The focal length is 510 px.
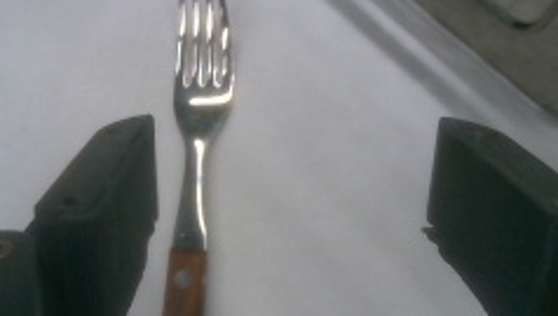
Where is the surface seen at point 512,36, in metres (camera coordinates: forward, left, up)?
(0.175, -0.079, 0.042)

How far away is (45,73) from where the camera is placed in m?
0.211

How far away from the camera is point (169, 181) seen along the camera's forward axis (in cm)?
19.6

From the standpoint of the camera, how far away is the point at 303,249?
0.612ft

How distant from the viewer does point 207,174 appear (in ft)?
0.643

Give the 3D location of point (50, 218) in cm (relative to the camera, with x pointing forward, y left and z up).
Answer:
(6.8, 3.1, -0.8)

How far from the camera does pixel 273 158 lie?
0.196 m

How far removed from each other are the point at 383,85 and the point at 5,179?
0.155 meters

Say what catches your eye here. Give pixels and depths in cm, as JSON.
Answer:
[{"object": "fork", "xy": [198, 141], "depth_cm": 19.8}]

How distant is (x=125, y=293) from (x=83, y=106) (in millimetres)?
142

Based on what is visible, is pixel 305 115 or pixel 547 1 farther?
pixel 305 115

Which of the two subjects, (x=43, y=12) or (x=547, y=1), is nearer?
(x=547, y=1)

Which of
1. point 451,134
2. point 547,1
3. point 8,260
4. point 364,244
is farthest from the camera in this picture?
point 364,244

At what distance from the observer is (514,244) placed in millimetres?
79

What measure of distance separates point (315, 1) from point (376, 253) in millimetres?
105

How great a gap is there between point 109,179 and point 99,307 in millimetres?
19

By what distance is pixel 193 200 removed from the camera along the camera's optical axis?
19.3cm

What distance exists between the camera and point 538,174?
8.0 cm
